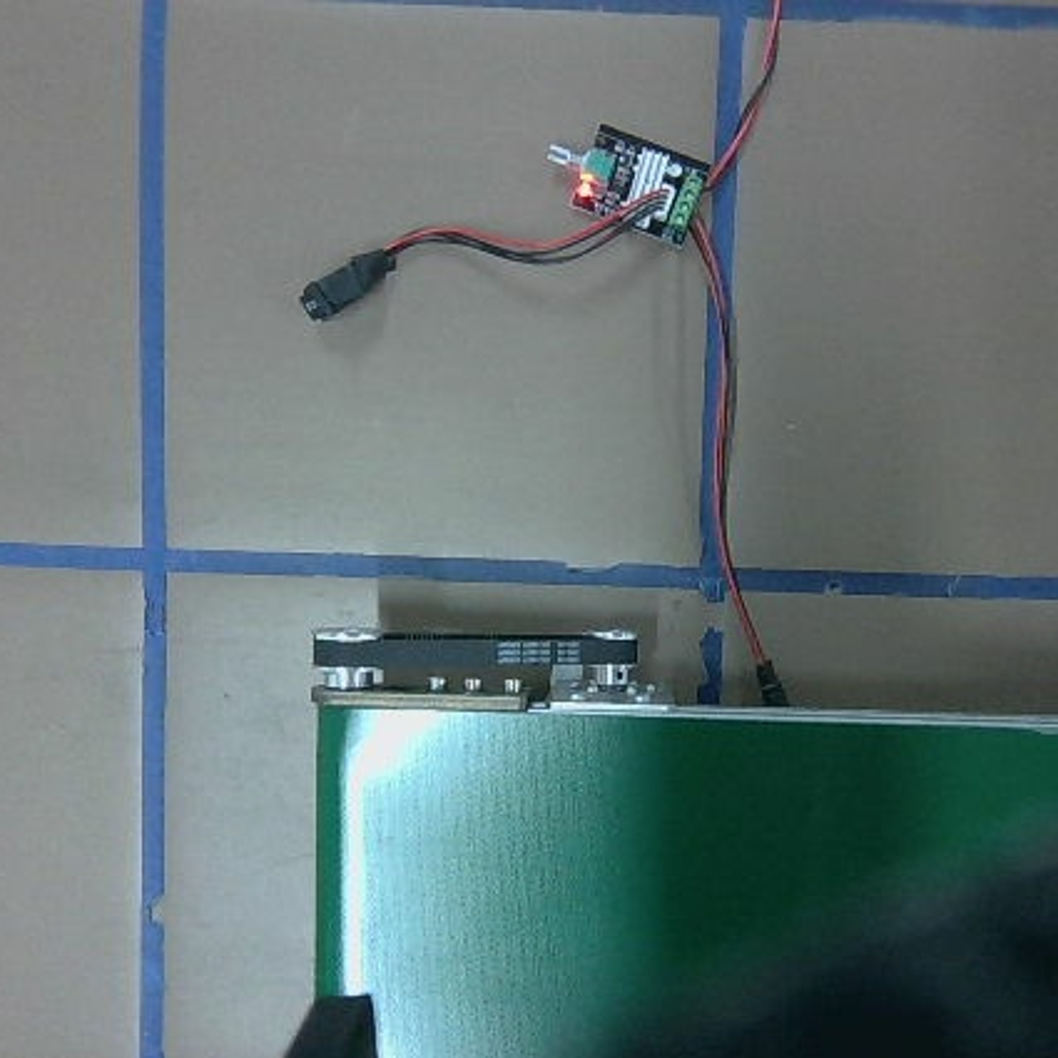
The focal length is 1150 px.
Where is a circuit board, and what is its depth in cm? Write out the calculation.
Location: (626, 168)
Opposite edges: (581, 162), (694, 206)
Size in pixels = √((694 − 581)² + (206 − 162)²) = 121 px
Physical size ≈ 5.1 cm
Distance = focal length × physical size / size in pixels = 1150 × 5.1 / 121 = 48.5 cm
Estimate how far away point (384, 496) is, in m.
0.495
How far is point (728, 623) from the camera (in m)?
0.499
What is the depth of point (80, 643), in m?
0.500
